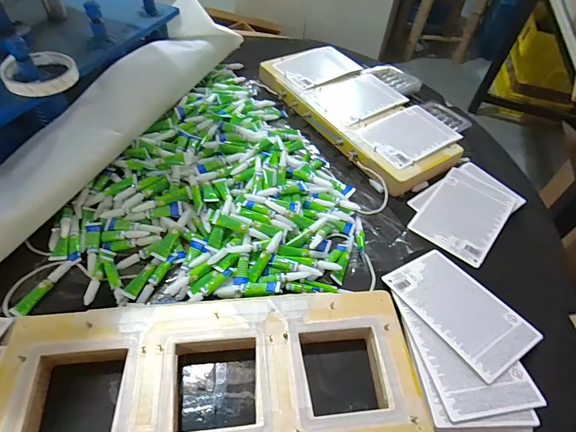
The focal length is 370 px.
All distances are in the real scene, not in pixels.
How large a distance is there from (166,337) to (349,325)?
20.6cm

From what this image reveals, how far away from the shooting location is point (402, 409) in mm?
376

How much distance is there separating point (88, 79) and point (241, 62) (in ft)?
1.25

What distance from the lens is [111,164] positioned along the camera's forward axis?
574mm

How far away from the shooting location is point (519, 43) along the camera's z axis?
2.11m

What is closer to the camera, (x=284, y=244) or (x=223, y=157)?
(x=284, y=244)

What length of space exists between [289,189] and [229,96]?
10.97 inches

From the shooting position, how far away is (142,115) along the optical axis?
0.59 m

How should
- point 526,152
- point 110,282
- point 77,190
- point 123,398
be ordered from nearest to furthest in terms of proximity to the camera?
1. point 123,398
2. point 110,282
3. point 77,190
4. point 526,152

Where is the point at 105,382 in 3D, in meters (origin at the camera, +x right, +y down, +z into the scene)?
(-0.198, 0.181, 0.400)

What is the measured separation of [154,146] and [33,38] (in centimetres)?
26.1

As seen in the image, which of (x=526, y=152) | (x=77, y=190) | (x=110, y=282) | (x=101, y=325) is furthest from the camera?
(x=526, y=152)

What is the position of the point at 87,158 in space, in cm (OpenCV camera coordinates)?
(-28.2, -8.1, 52.0)

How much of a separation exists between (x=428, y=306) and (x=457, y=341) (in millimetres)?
53

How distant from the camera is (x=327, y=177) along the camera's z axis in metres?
0.62

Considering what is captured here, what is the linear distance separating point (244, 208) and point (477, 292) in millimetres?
341

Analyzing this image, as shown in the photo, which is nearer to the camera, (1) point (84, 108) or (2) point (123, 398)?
(2) point (123, 398)

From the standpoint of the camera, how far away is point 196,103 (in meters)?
0.68

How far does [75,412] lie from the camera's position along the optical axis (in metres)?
0.38

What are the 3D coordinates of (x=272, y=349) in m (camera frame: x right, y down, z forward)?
(-0.016, 0.146, 0.404)

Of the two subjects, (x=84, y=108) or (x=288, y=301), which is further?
(x=84, y=108)

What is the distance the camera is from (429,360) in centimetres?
42.4

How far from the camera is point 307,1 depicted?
2.44 metres
